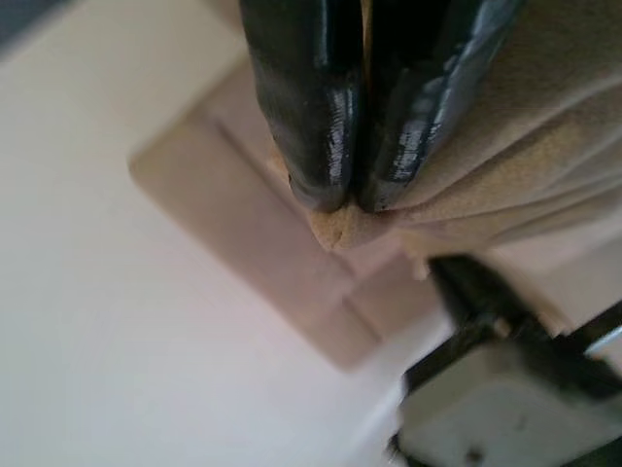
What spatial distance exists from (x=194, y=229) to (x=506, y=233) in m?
0.833

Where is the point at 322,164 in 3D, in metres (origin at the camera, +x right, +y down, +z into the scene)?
(0.001, -0.014, 0.069)

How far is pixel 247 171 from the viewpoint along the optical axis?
0.869 meters

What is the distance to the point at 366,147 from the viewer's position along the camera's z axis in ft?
0.227

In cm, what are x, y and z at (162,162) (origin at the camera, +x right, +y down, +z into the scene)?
(-32.5, -17.0, 83.4)

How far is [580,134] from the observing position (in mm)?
84

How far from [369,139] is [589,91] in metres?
0.046

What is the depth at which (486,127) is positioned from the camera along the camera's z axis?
3.20 inches

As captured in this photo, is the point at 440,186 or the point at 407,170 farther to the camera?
the point at 440,186

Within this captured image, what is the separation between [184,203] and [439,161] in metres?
0.840

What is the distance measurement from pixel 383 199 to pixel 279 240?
0.833m

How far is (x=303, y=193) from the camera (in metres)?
0.081

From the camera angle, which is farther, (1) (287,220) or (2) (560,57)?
(1) (287,220)

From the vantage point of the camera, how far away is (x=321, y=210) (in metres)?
0.090

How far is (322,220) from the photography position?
3.69 inches

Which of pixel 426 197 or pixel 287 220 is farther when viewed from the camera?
pixel 287 220

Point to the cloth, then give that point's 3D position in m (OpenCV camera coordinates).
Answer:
[467,186], at (0.039, -0.014, 0.100)

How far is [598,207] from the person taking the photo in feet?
0.371
